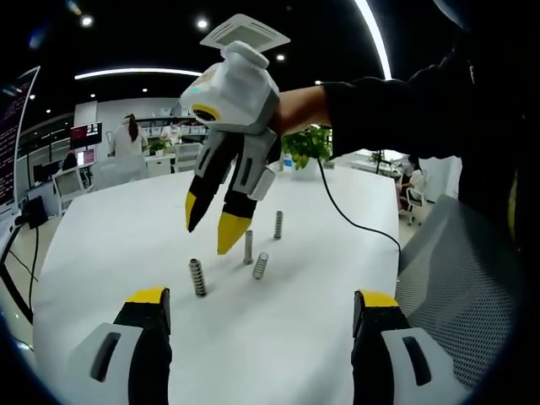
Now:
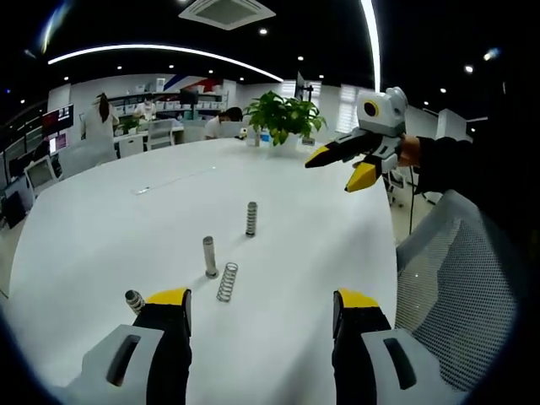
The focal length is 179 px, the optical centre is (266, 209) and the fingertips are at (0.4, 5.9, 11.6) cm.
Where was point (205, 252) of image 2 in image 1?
[246, 242]
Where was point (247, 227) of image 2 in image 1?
[275, 231]
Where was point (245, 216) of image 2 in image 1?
[273, 222]
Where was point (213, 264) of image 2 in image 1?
[250, 253]
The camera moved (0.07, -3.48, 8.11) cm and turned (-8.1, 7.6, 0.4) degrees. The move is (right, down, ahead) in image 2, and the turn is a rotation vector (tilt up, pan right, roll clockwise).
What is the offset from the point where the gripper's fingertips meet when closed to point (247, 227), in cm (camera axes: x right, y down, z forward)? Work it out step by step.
Match in image 1: (275, 231)
Lens distortion: small
Corrected for the turn = (275, 231) rotated by (8.1, -7.6, -0.4) degrees = (251, 206)
Disparity in y = 206 - 227 = -21 px
Pixels from centre = 206 - 209 = -3 px
Depth = (focal length × move down - pixels from centre × move ahead) / disparity = (179 × (-3.48) - (-3) × 8.11) / (-21) = (-622.92 - (-24.33)) / (-21) = -598.59 / (-21) = 28.5 cm
Right of the camera = (x - centre x) × depth / focal length = (247 - 266) × 28.5 / 179 = -3.0 cm
Down from the camera = (y - centre y) × depth / focal length = (227 - 209) × 28.5 / 179 = 2.9 cm
From the fingertips = (right, down, depth) - fingertips = (-3.0, 2.9, 28.5) - (0.4, 5.9, 11.6) = (-3.4, -3.0, 16.9) cm
Between the fingers? no
